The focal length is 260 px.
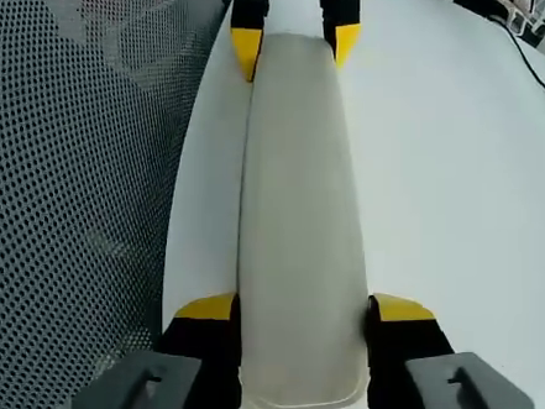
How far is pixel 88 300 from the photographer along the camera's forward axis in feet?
0.35

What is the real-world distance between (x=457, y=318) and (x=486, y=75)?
0.31m

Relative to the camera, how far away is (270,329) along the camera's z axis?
0.317 feet

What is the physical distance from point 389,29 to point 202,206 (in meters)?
0.29

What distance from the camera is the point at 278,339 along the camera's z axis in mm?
95

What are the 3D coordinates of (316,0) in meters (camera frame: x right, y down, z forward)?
(0.051, -0.261, 0.257)

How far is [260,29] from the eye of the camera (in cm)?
14.2

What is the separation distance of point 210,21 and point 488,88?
34.1 cm

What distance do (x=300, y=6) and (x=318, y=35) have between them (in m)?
0.07

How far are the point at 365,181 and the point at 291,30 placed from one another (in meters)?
0.18

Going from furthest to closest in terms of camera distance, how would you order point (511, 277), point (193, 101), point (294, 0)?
point (294, 0) → point (193, 101) → point (511, 277)

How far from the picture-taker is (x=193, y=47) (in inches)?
7.97

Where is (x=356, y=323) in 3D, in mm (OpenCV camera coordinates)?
(34, 51, 98)

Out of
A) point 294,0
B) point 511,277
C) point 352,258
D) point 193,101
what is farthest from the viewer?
point 294,0

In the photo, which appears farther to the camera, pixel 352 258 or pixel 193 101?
pixel 193 101

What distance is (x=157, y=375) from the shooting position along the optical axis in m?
0.05

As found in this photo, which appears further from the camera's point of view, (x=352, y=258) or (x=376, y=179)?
(x=376, y=179)

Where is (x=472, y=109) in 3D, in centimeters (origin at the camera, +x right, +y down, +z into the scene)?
(20.4, -9.4, 19.7)

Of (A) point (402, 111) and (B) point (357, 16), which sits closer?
(B) point (357, 16)

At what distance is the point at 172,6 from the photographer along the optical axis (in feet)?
0.54

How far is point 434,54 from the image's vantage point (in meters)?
0.23

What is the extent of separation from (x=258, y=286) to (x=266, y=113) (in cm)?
8.6

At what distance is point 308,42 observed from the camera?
159 millimetres
